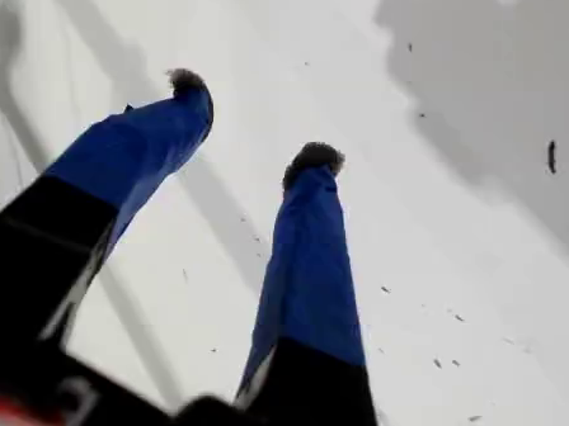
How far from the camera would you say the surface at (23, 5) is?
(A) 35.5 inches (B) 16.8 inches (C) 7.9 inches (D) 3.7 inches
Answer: B
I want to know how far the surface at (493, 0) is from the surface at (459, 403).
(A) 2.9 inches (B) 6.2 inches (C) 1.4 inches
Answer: B
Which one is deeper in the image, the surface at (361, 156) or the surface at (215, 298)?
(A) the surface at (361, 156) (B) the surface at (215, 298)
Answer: B
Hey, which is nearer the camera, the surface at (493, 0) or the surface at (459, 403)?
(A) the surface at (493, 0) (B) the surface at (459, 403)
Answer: A
